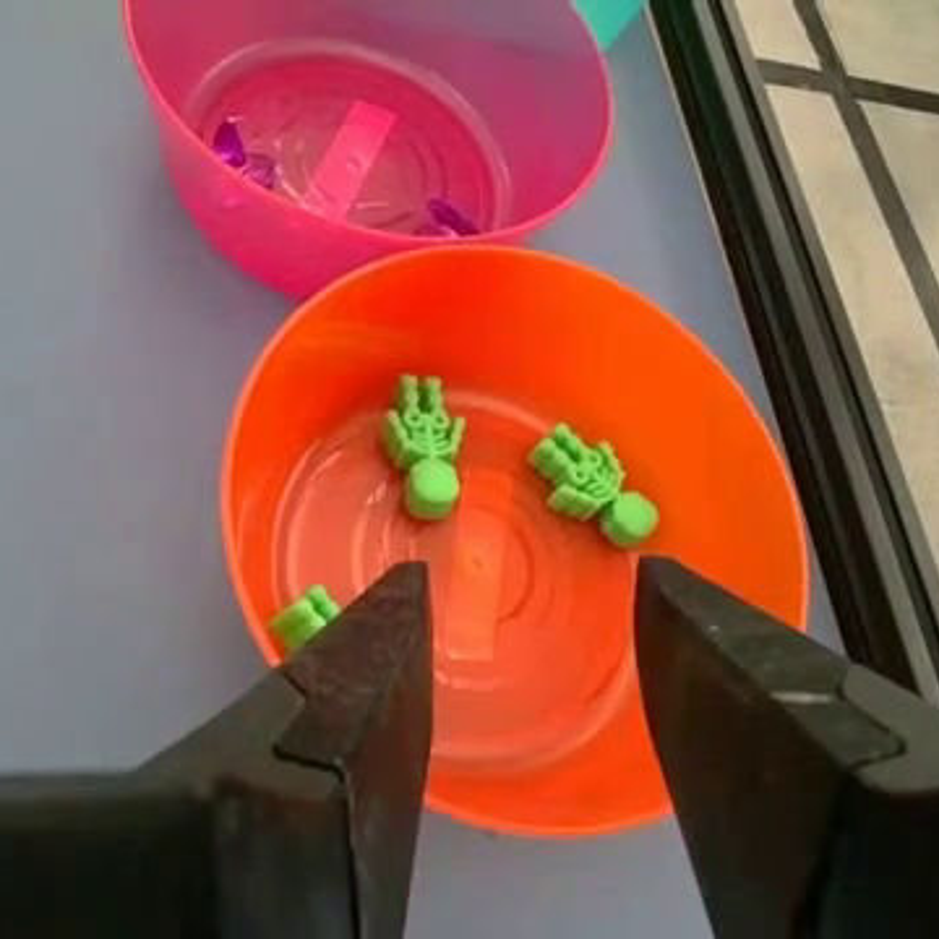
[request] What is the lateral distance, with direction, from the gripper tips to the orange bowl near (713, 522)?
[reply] About 5.0 cm to the right, I think.
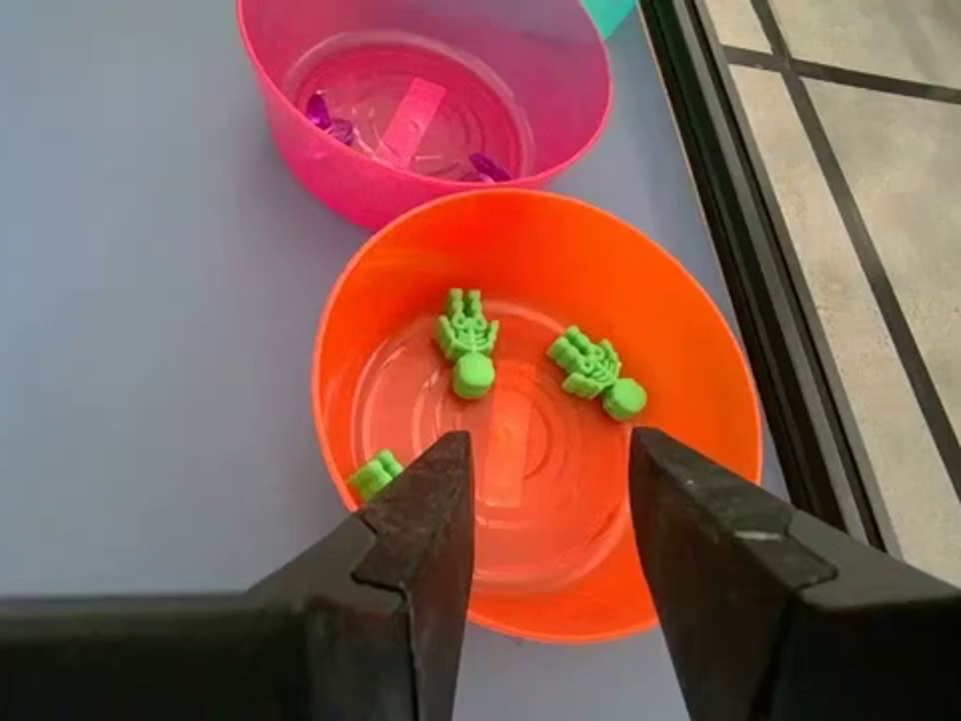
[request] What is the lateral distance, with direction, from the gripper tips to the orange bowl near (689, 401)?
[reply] About 5.0 cm to the right, I think.
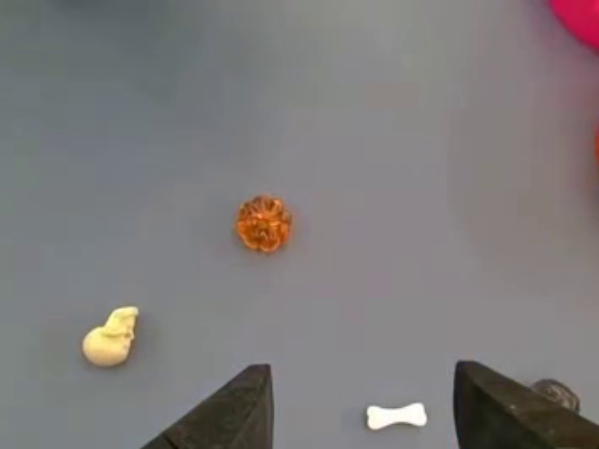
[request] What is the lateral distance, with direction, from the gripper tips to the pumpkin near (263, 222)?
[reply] About 3.0 cm to the left, I think.
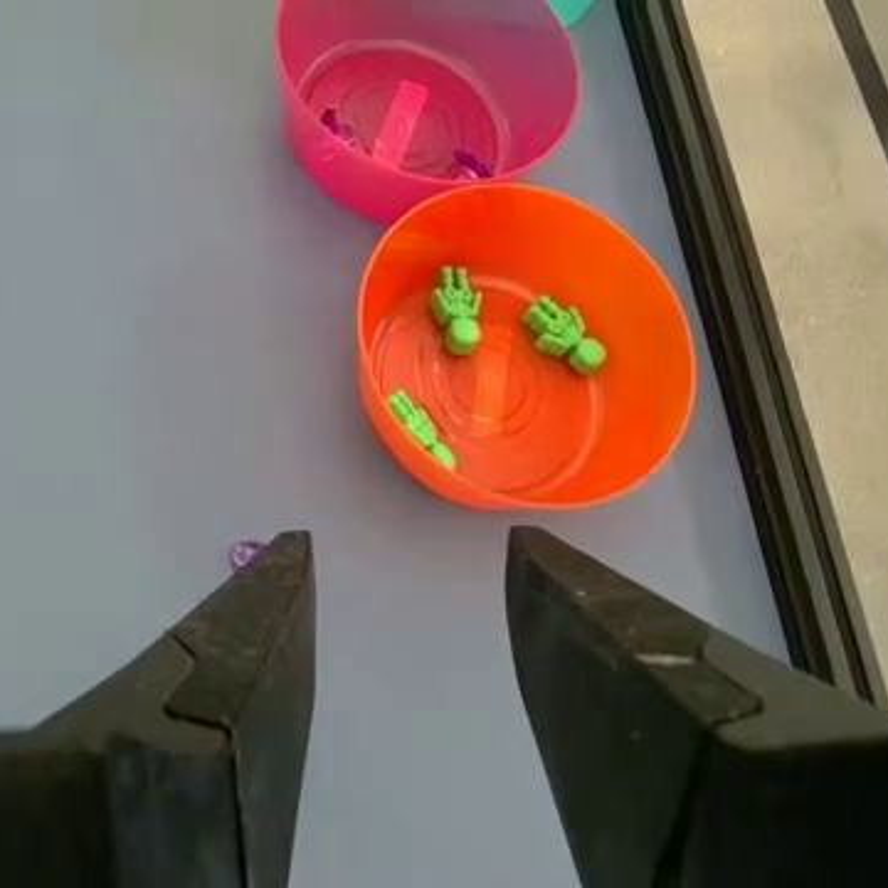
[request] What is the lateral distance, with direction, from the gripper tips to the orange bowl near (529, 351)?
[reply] About 6.7 cm to the right, I think.
